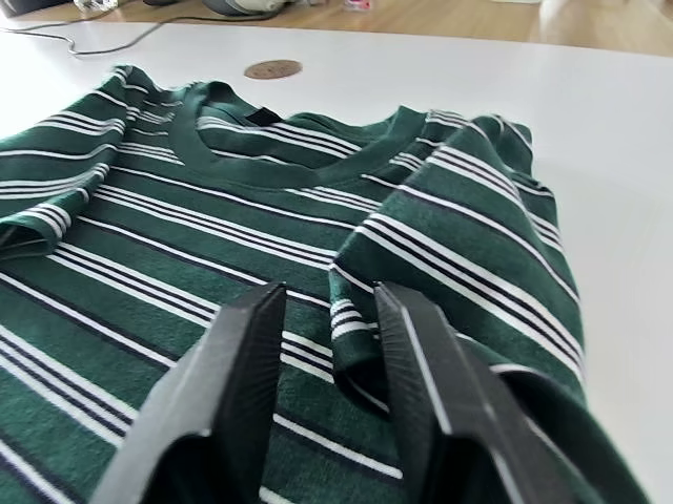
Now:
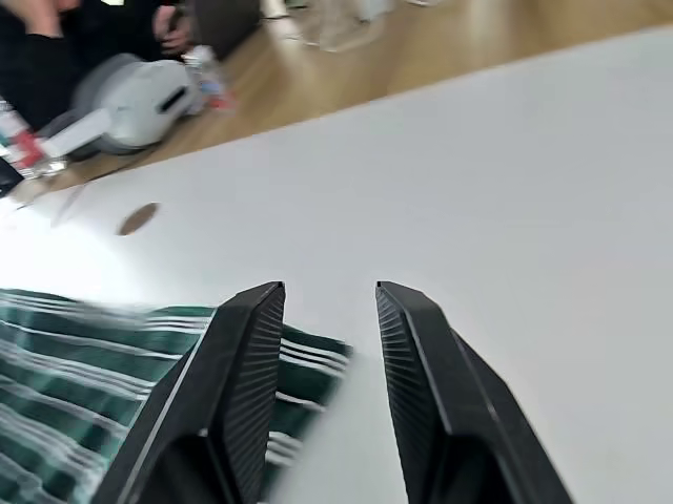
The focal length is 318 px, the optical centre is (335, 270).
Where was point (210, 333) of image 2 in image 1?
on the gripper
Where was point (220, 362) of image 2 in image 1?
on the gripper
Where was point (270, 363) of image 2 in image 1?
on the gripper
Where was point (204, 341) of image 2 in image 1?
on the gripper
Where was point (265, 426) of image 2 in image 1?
on the gripper
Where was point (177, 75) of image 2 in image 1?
out of view
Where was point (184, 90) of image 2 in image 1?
out of view
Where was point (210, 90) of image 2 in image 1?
out of view
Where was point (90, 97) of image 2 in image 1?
out of view
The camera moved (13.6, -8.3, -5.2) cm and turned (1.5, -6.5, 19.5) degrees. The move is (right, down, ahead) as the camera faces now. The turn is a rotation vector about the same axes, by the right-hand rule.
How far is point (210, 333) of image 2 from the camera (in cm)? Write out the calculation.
Match in image 1: it moves with the camera, so can't triangulate
Depth by eye: about 6.9 cm
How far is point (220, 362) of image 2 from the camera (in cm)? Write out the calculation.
Match in image 1: it moves with the camera, so can't triangulate
Depth by eye: about 6.2 cm
